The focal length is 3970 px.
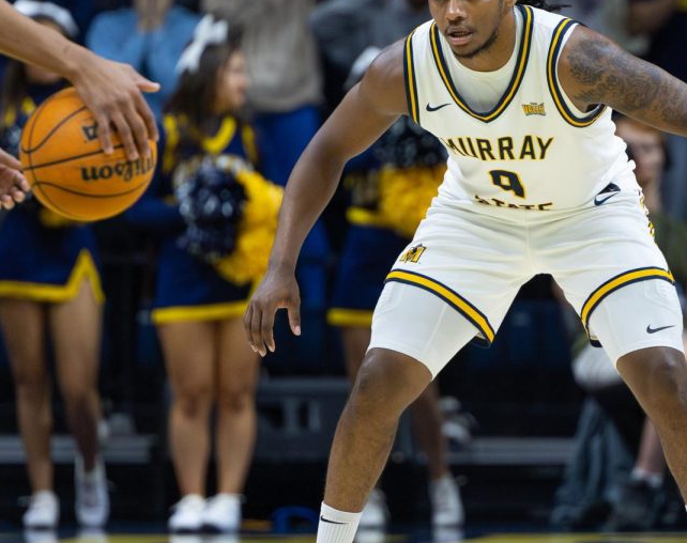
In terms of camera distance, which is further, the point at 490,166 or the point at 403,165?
the point at 403,165

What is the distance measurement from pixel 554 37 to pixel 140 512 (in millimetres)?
10213

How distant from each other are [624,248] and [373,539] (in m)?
6.63

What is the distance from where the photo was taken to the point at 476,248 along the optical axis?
11.0 metres

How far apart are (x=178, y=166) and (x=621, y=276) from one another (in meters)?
8.10

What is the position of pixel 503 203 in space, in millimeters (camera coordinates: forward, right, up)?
(11097, 447, 190)

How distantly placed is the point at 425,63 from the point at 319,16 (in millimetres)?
10332

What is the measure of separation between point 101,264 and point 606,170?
9866 millimetres

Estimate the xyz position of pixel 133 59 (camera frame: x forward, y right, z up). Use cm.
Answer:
(2092, -111, 112)

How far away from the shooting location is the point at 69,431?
67.3 ft

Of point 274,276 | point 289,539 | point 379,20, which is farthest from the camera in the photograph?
point 379,20

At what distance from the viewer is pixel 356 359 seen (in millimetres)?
18781

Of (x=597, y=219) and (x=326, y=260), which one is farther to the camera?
(x=326, y=260)

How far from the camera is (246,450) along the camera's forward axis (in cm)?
1845

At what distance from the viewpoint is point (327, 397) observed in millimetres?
19594

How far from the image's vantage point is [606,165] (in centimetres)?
1099

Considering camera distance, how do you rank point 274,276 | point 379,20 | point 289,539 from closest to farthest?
point 274,276, point 289,539, point 379,20

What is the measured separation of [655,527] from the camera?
17868 millimetres

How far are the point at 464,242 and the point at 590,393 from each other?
7.50 metres

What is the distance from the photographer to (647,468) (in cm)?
1797

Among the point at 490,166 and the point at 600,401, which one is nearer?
the point at 490,166

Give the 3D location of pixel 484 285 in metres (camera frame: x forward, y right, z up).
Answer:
(10.96, 0.39, -0.04)

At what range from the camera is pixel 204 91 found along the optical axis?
18620 millimetres
